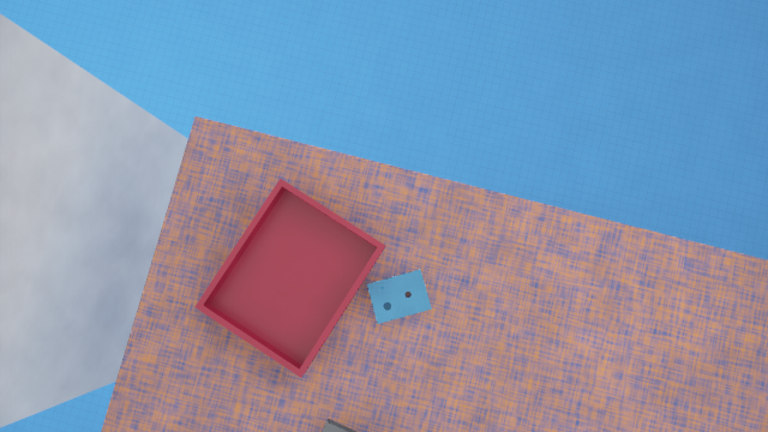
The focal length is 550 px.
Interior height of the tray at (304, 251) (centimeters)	2.9
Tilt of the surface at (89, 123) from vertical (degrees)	0
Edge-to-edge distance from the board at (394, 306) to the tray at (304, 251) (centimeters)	0.6
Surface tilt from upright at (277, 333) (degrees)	90
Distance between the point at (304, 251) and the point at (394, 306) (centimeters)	15.6
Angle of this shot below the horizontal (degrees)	84
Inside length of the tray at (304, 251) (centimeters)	20.3
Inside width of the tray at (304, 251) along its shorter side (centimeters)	16.5
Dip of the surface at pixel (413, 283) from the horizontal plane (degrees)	0
